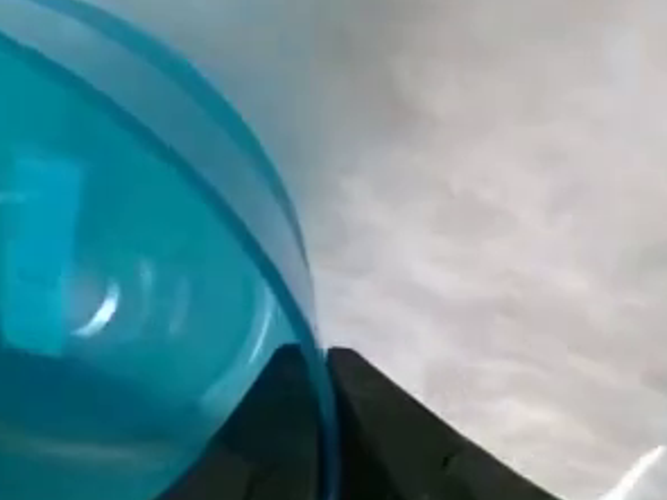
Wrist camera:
Q1. Which of these is closer to the viewer: pixel (464,240) or pixel (23,23)?
(A) pixel (23,23)
(B) pixel (464,240)
A1. A

Q2. Do you think pixel (145,154) or pixel (457,279) is closer to the camera?
(A) pixel (145,154)
(B) pixel (457,279)
A2. A

Q3. How far is pixel (209,125) away from pixel (23,23)?
(A) 0.049 m
(B) 0.025 m
(C) 0.035 m
(D) 0.069 m
A3. C

